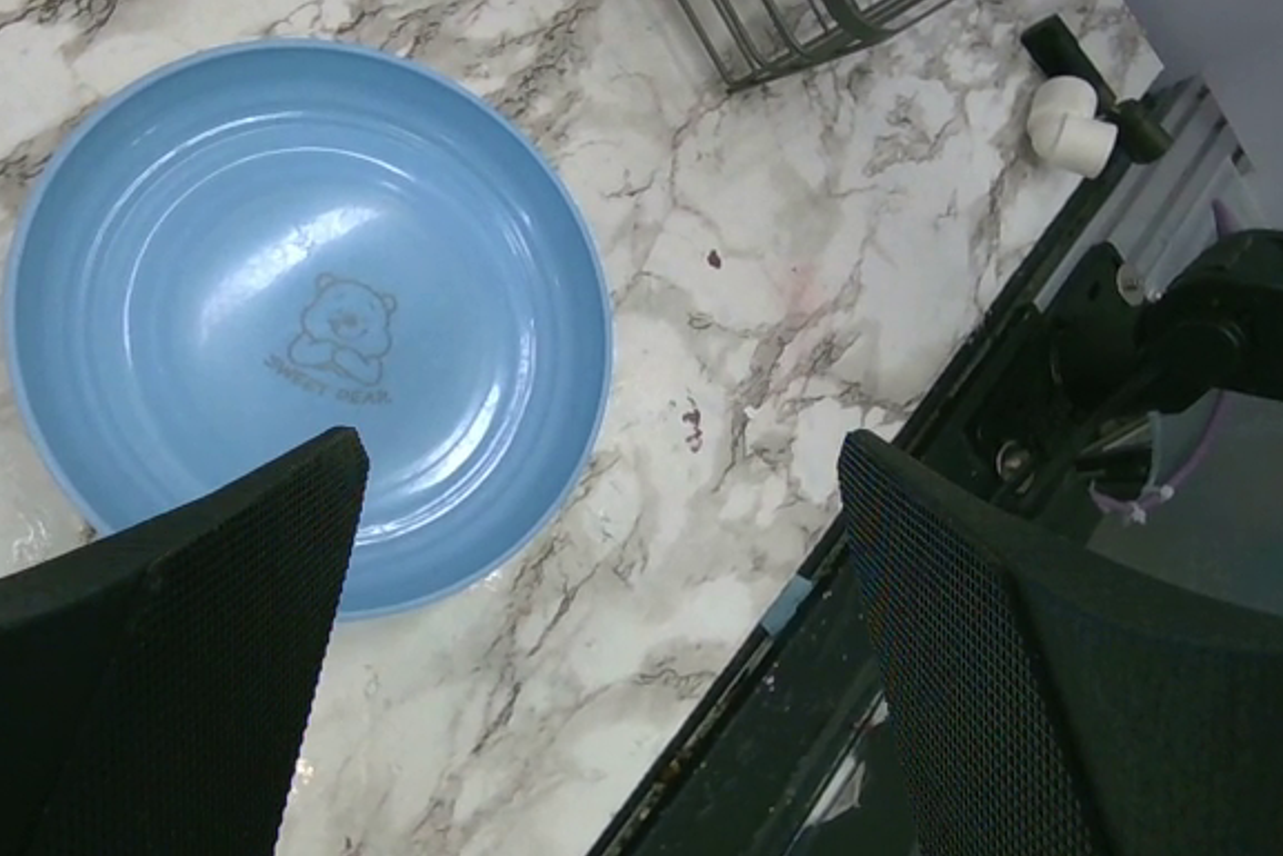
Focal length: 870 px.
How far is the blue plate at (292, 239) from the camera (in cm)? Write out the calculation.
Actual span ~ 19.6 cm
Edge pixels: (25, 216), (598, 415)
Span in the image = sqrt((598 - 25)**2 + (415 - 216)**2) = 607 px
Distance = focal length * actual span / span in the image = 870 * 19.6 / 607 = 28.1 cm
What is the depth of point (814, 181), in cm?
46.9
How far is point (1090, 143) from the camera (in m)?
0.525
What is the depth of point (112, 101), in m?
0.266
